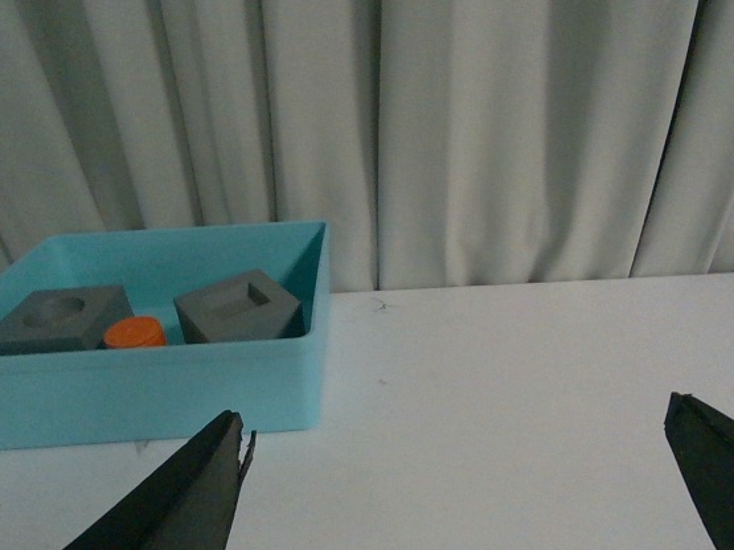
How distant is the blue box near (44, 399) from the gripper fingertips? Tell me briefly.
I'd put it at 43.4 cm.
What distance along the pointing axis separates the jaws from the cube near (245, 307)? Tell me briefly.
35.6 cm from the fingertips.
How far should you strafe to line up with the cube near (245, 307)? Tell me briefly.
It comes to 14.9 cm to the left.
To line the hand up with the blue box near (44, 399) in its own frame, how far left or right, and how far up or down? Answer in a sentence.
It's 28.8 cm to the left and 21.3 cm down in the gripper's frame.
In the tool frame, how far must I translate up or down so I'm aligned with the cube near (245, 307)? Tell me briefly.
The gripper should go 19.2 cm down.
